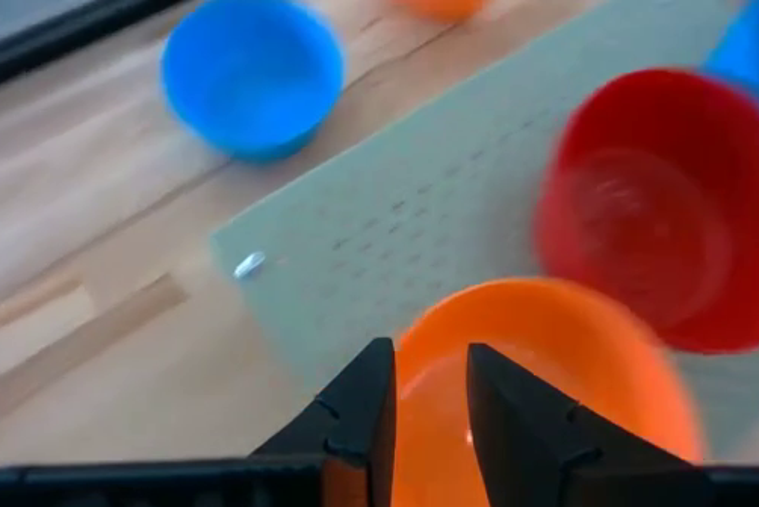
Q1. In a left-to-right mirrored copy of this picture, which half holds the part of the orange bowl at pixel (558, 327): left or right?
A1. left

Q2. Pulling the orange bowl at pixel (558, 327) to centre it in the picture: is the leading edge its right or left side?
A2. left

